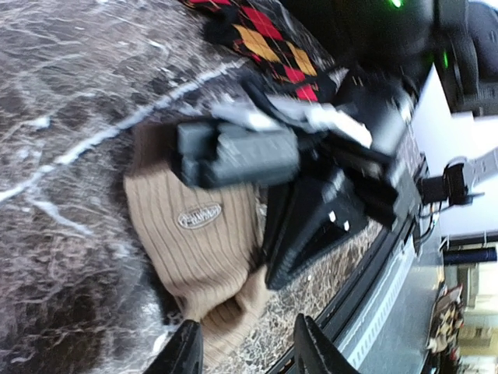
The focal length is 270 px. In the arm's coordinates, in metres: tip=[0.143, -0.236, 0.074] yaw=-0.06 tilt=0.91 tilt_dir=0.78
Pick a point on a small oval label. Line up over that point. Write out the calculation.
Small oval label: pixel (198, 217)
Going straight down, the gripper lands at: (178, 303)
Gap right in the picture ~ 0.012 m
Gap up in the picture ~ 0.050 m
Picture right, in the arm's axes = (cos(yaw), sin(yaw)) = (cos(-0.06), sin(-0.06)) = (0.998, -0.060)
Picture up, in the arm's axes = (-sin(yaw), cos(yaw)) = (0.060, 0.998)
Move = gap right * picture right + gap up * picture up = 0.012 * (0.998, -0.060) + 0.050 * (0.060, 0.998) = (0.015, 0.049) m
Target = tip + move = (0.143, -0.236) + (0.015, 0.049) = (0.158, -0.187) m
Length of the move = sqrt(0.015**2 + 0.049**2) = 0.051 m
Lined up before moving (within 0.02 m)? 0.051 >= 0.02, so no
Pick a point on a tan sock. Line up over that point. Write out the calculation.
Tan sock: pixel (199, 235)
Going straight down, the gripper lands at: (178, 303)
Gap right in the picture ~ 0.014 m
Gap up in the picture ~ 0.039 m
Picture right, in the arm's axes = (cos(yaw), sin(yaw)) = (cos(-0.06), sin(-0.06)) = (0.998, -0.060)
Picture up, in the arm's axes = (-sin(yaw), cos(yaw)) = (0.060, 0.998)
Move = gap right * picture right + gap up * picture up = 0.014 * (0.998, -0.060) + 0.039 * (0.060, 0.998) = (0.016, 0.038) m
Target = tip + move = (0.143, -0.236) + (0.016, 0.038) = (0.159, -0.198) m
Length of the move = sqrt(0.016**2 + 0.038**2) = 0.041 m
Lined up before moving (within 0.02 m)? 0.041 >= 0.02, so no
